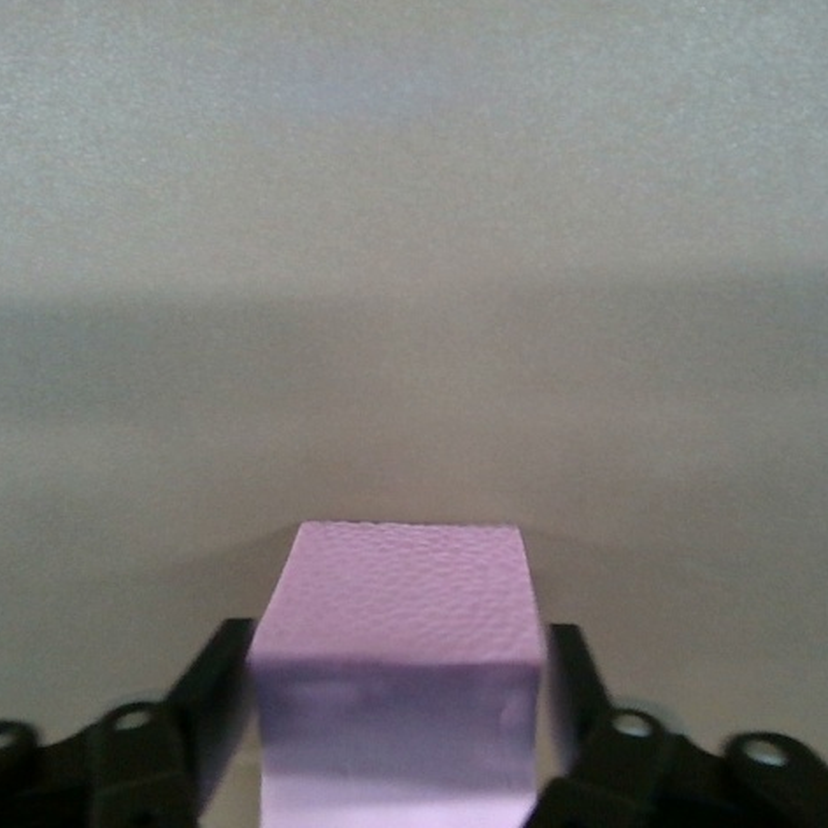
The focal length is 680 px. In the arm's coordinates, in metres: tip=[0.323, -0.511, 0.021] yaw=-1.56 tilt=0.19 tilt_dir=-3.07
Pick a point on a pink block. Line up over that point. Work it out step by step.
Pink block: at (402, 599)
Going straight down, the gripper lands at: (401, 671)
Offset right in the image ≈ 0.001 m
Offset up in the image ≈ 0.025 m
Image right, in the arm's axes = (cos(yaw), sin(yaw)) = (cos(-1.56), sin(-1.56)) = (0.011, -1.000)
Image up, in the arm's axes = (-sin(yaw), cos(yaw)) = (1.000, 0.011)
Move = offset right * image right + offset up * image up = 0.001 * (0.011, -1.000) + 0.025 * (1.000, 0.011) = (0.025, -0.001) m
New position = tip + move = (0.323, -0.511) + (0.025, -0.001) = (0.348, -0.512) m
Length of the move = sqrt(0.025^2 + (-0.001)^2) = 0.025 m
Lined up already (within 0.02 m)? 0.025 >= 0.02, so no
